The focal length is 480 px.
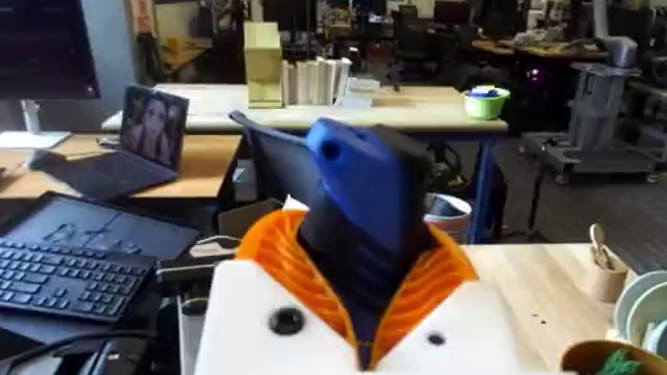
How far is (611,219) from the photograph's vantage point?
3038 mm

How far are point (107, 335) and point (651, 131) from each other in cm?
451.0

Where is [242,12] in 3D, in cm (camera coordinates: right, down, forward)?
(-99.9, -193.2, 536.7)

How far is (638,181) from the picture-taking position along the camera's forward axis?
367.8 centimetres

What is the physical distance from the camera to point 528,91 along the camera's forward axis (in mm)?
4496

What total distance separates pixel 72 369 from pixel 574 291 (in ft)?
2.437

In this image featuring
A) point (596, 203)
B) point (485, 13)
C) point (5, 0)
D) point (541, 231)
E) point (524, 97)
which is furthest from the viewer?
point (485, 13)

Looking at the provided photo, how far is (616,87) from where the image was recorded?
3.622 meters

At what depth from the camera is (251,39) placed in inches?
93.41

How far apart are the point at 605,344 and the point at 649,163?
3742 millimetres

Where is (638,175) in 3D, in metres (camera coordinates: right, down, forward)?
(2.399, -0.098, 3.654)

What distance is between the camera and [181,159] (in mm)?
1629

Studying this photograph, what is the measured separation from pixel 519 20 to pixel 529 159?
230.3 centimetres

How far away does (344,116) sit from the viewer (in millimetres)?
2253

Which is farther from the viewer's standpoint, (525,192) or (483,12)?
(483,12)

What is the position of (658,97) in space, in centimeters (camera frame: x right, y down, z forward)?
(252.0, -69.9, 360.1)

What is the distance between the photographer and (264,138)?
154.9 cm

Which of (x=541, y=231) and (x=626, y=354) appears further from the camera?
(x=541, y=231)

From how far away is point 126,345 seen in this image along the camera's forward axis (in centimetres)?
38.6

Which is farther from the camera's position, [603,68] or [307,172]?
[603,68]

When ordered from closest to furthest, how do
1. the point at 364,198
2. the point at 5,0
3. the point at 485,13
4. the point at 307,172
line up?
the point at 364,198 < the point at 307,172 < the point at 5,0 < the point at 485,13

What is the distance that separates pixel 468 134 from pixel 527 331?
1.611 m

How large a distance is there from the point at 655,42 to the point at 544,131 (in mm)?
1244
